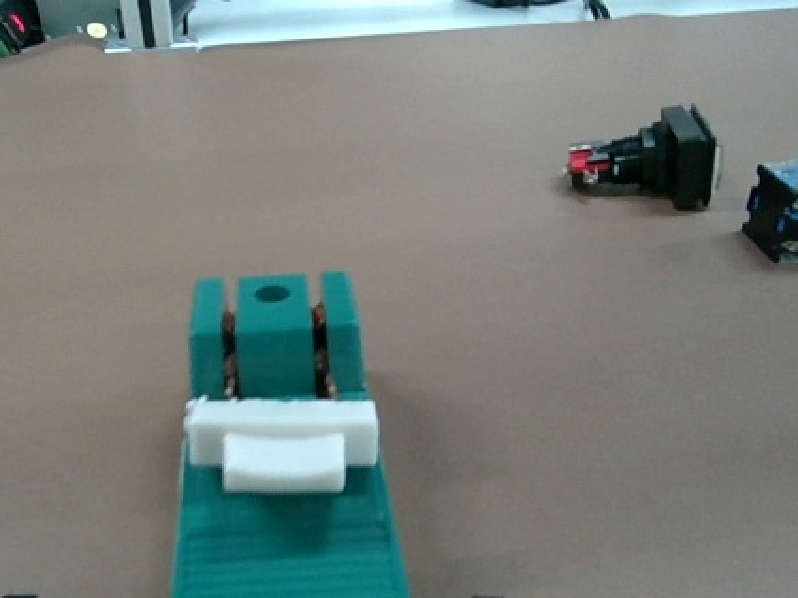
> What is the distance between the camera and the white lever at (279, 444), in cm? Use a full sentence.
The white lever at (279, 444) lies at roughly 14.0 cm from the camera.
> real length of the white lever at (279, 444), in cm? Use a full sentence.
The overall length of the white lever at (279, 444) works out to 3.7 cm.
